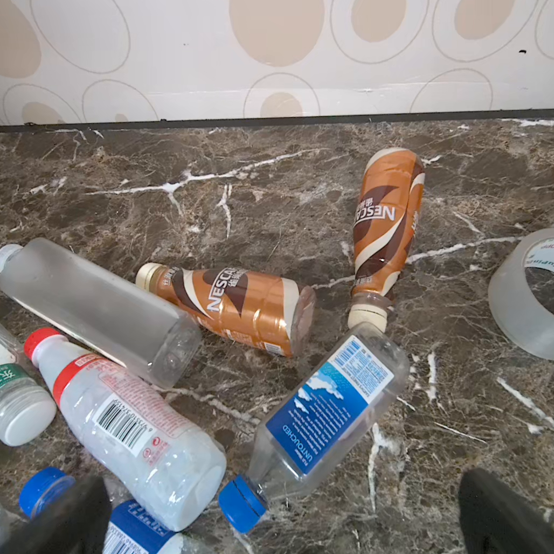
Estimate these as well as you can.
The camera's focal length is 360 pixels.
**Question:** In a photo editor, should I drag the brown bottle near <254, 306> left or right to bring it horizontally closer to the red cap near <42, 333>?
**Answer:** Left.

**Question:** If the red cap near <42, 333> drifted to the right in the image and the brown bottle near <254, 306> didn't move, would the two get closer horizontally?
**Answer:** Yes.

